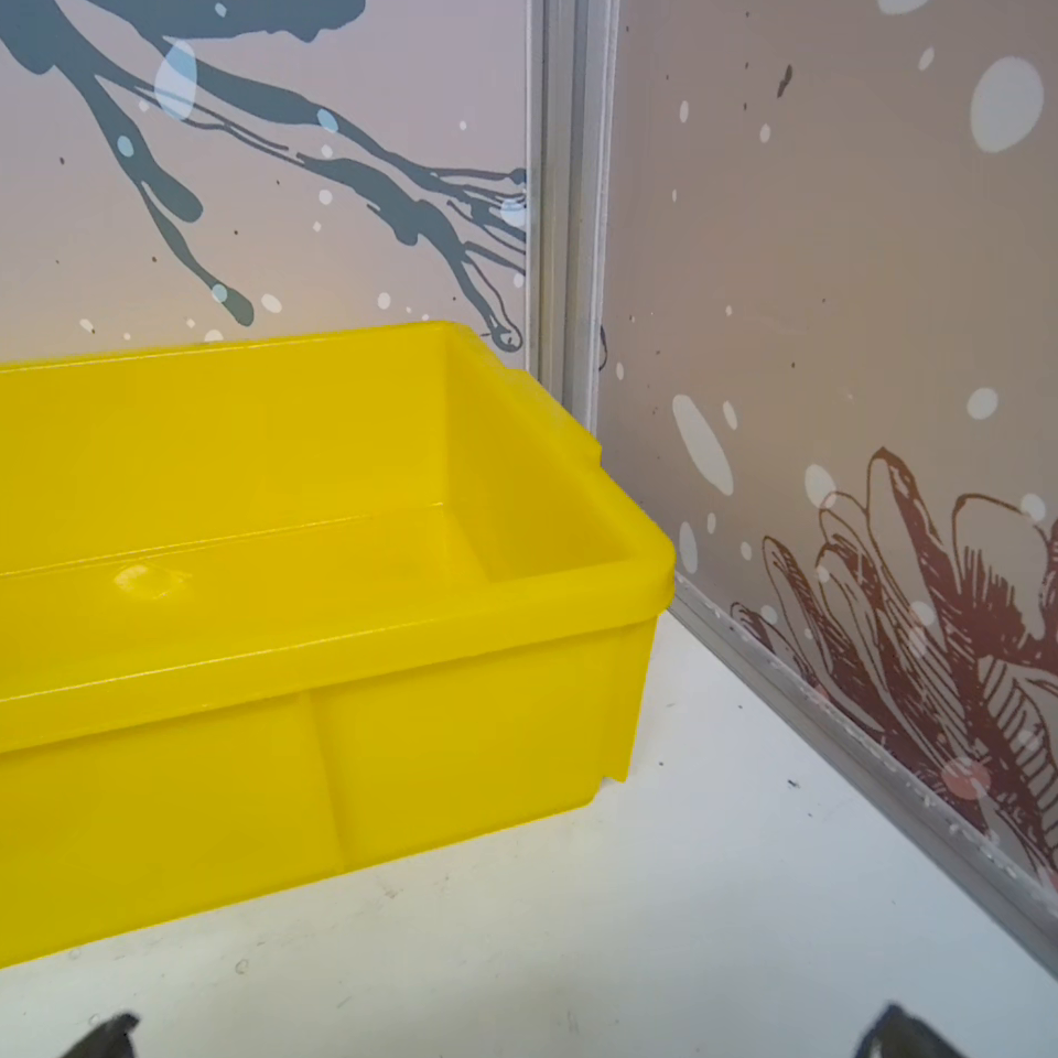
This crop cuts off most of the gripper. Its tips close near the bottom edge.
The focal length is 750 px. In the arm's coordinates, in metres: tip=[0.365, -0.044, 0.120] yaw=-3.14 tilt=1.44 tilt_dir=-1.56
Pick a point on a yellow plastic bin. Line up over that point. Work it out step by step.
Yellow plastic bin: at (31, 760)
Spot straight below the gripper: below the picture
Error right in the picture ~ -0.114 m
Error up in the picture ~ 0.082 m
Picture right, in the arm's axes = (cos(yaw), sin(yaw)) = (cos(-3.14), sin(-3.14)) = (-1.000, -0.002)
Picture up, in the arm's axes = (-sin(yaw), cos(yaw)) = (0.002, -1.000)
Move = error right * picture right + error up * picture up = -0.114 * (-1.000, -0.002) + 0.082 * (0.002, -1.000) = (0.114, -0.082) m
Target = tip + move = (0.365, -0.044) + (0.114, -0.082) = (0.479, -0.126) m
Length of the move = sqrt(0.114**2 + (-0.082)**2) = 0.140 m
Lined up already (within 0.02 m)? 0.140 >= 0.02, so no
